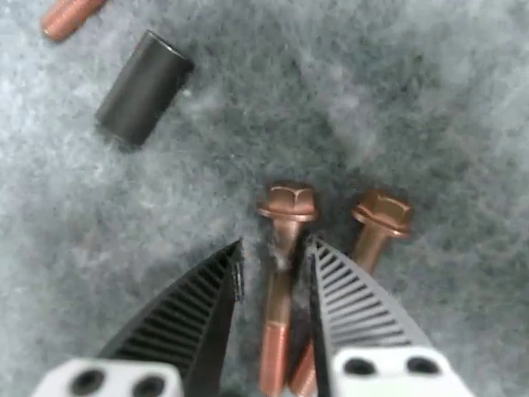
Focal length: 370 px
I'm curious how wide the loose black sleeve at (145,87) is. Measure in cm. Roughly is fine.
2 cm

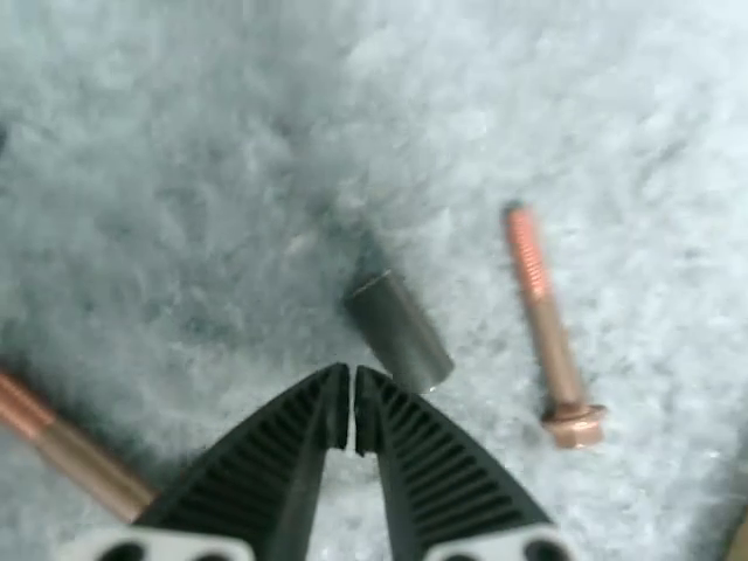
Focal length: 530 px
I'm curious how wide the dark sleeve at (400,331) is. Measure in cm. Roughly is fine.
2 cm

